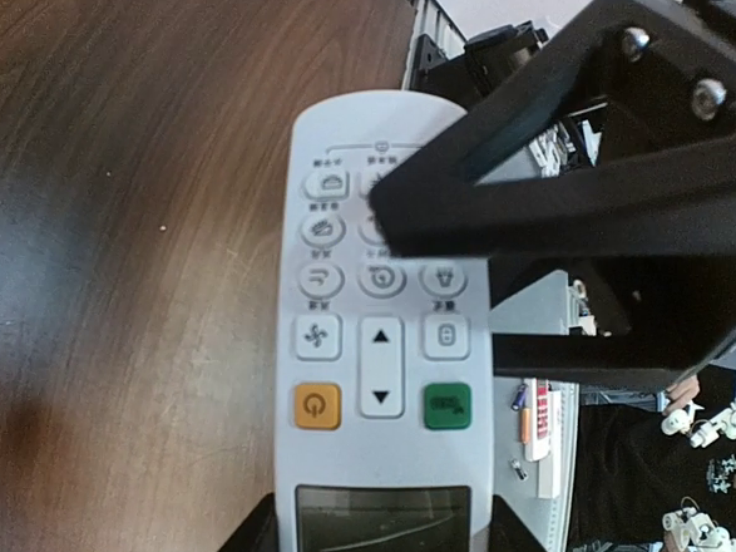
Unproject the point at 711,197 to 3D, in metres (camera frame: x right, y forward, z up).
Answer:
(0.049, 0.046, 0.012)

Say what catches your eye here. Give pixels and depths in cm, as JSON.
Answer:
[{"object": "white remote control", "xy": [379, 360], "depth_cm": 8.2}]

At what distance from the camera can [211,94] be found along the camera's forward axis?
24.3 centimetres

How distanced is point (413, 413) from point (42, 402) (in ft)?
0.564

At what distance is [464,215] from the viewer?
64 mm

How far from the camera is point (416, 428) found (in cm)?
7.9

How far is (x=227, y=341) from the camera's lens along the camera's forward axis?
226mm

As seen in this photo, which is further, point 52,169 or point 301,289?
point 52,169

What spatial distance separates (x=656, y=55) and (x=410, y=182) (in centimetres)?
5.8

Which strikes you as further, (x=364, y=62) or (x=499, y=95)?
(x=364, y=62)

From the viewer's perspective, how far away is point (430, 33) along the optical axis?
498 mm

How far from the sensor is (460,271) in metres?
0.087

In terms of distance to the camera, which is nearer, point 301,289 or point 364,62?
point 301,289

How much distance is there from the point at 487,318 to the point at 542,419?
19.11 inches

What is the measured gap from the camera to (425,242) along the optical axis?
0.218 feet

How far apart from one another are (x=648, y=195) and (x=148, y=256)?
0.214 meters

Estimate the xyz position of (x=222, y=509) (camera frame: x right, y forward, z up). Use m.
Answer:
(-0.081, 0.199, -0.128)

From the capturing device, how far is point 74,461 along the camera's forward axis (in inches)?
5.90
